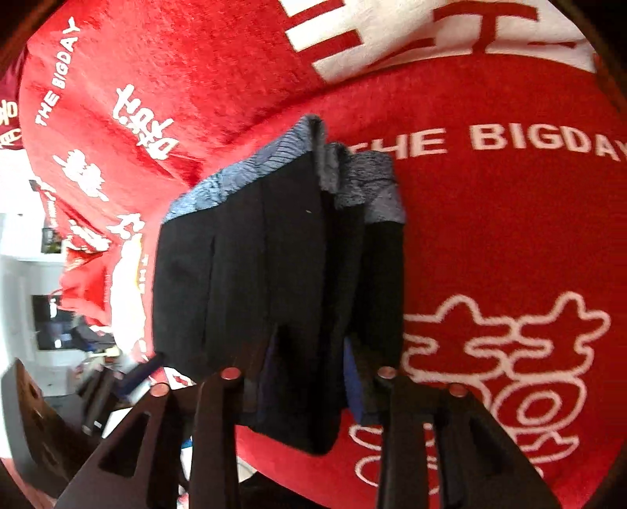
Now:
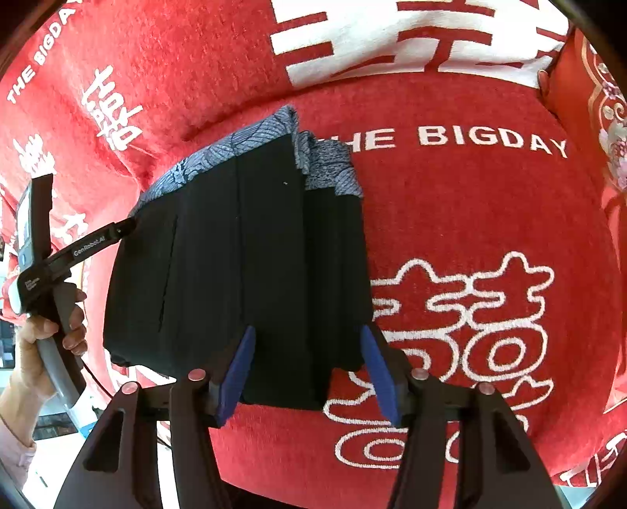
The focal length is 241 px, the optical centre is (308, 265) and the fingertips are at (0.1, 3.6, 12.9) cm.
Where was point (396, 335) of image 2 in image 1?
[428, 375]
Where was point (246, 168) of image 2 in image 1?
[270, 191]
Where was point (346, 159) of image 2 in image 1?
[387, 175]
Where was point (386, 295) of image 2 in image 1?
[424, 332]
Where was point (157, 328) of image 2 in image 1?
[201, 342]
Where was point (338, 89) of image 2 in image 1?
[380, 81]
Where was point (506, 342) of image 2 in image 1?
[540, 396]
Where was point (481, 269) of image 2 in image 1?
[531, 311]
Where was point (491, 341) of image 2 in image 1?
[526, 393]
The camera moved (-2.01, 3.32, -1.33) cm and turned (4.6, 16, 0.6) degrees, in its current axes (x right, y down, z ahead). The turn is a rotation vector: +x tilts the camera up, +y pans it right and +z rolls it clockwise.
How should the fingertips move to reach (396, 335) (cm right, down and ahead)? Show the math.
Match in image 1: (428, 375)
Lens distortion: too large to triangulate
Depth ≈ 15.4 cm
Right of the camera ≈ 6.1 cm
Down from the camera ≈ 4.8 cm
Offset = (right, down, depth) − fingertips = (6.1, 4.8, 15.4) − (0.1, 3.6, 12.9) = (6.0, 1.2, 2.5) cm
Between the fingers? no
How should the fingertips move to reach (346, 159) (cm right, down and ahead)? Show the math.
Match in image 1: (387, 175)
Lens distortion: small
Without the rotation = (387, 175) rotated by (-4.6, -16, -0.6) degrees = (315, 200)
Shift in y = 200 − 159 = 41 px
Pixels from centre = 200 − 265 = -65 px
Depth = (focal length × move down − pixels from centre × move ahead) / shift = (241 × 3.32 − (-65) × (-1.33)) / 41 = (800.12 − 86.45) / 41 = 713.67 / 41 = 17.4 cm
Right of the camera ≈ 3.0 cm
Down from the camera ≈ -8.3 cm
Offset = (right, down, depth) − fingertips = (3.0, -8.3, 17.4) − (0.1, 3.6, 12.9) = (2.9, -11.9, 4.5) cm
Between the fingers? no
